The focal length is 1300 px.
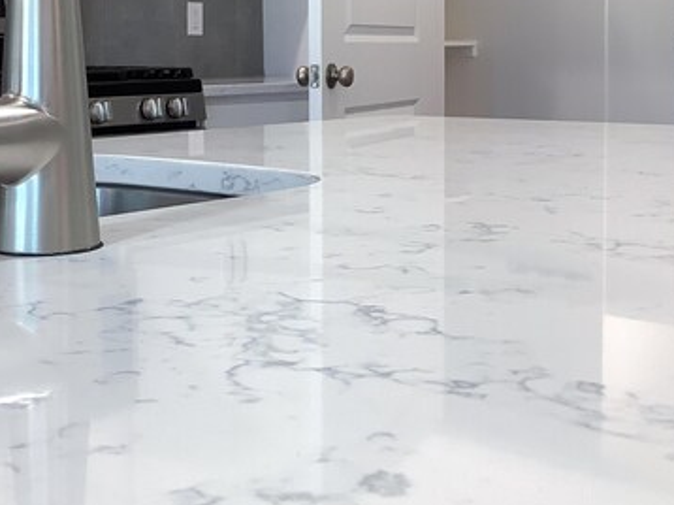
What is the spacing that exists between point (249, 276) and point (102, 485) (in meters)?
0.36

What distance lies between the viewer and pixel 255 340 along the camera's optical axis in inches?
23.5

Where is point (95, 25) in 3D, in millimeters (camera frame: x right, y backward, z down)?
(-726, -3887, -682)

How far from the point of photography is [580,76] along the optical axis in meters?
4.96

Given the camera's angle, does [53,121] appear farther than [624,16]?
No

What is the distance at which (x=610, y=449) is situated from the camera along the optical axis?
17.0 inches

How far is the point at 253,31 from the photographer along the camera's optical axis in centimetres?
439

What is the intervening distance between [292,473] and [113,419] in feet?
0.29

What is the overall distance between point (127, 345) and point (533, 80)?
461 cm

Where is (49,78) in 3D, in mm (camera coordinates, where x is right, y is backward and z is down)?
(-173, -777, -105)

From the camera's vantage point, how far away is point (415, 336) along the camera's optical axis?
0.60 metres

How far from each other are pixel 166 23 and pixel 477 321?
11.9 ft

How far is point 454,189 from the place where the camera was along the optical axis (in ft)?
3.68

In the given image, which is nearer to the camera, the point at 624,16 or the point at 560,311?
the point at 560,311

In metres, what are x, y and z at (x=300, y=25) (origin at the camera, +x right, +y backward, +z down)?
(-0.12, -4.35, -0.75)

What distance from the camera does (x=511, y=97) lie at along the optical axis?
513 centimetres

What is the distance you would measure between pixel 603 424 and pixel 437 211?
54 cm

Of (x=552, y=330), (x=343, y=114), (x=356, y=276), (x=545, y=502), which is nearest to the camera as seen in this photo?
(x=545, y=502)

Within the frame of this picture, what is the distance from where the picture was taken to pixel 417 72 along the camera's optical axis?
167 inches

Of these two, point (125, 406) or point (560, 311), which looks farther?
point (560, 311)

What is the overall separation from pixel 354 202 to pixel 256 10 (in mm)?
3444

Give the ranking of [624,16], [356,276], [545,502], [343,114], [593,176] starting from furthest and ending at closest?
[624,16], [343,114], [593,176], [356,276], [545,502]

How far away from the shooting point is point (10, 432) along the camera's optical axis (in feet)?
1.49
